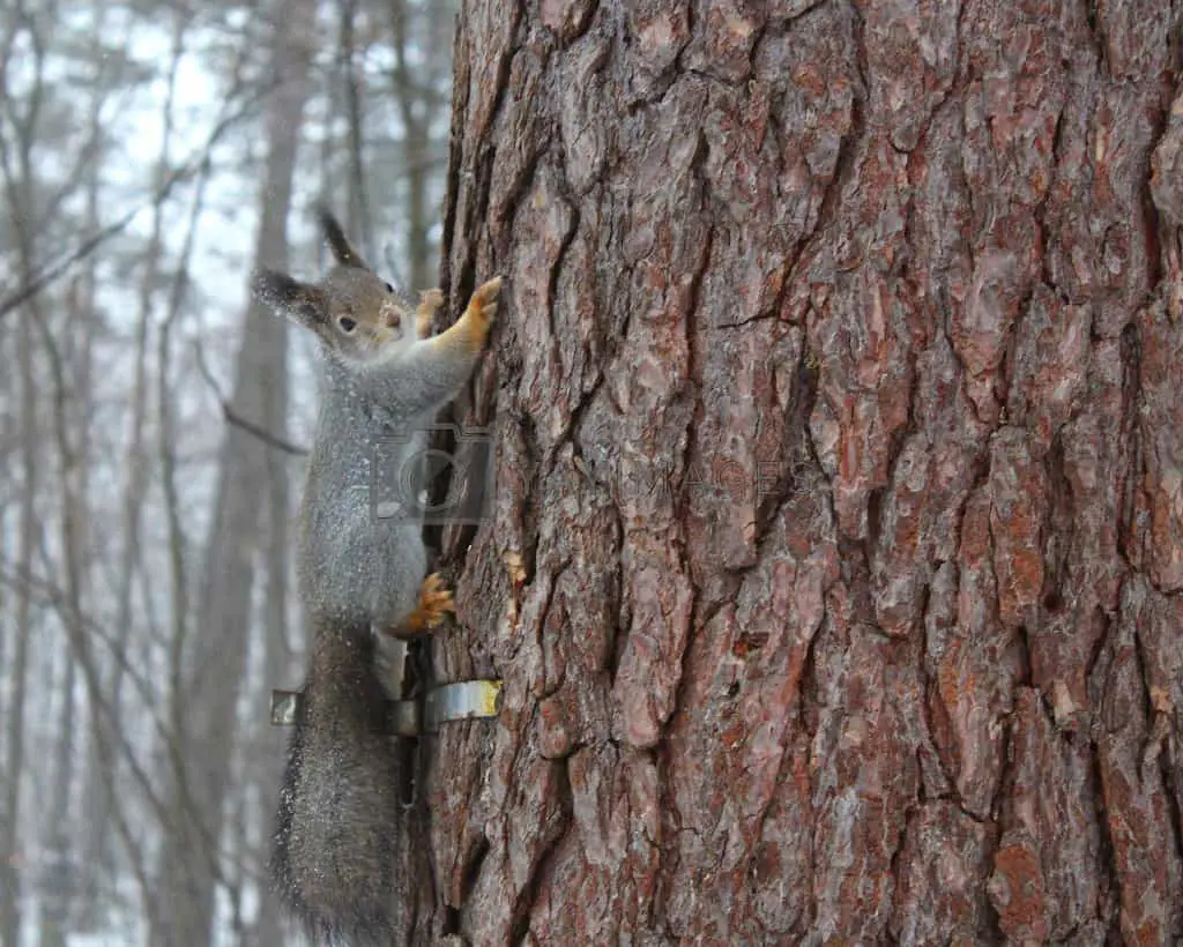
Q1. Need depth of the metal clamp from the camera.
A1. About 103.5 cm

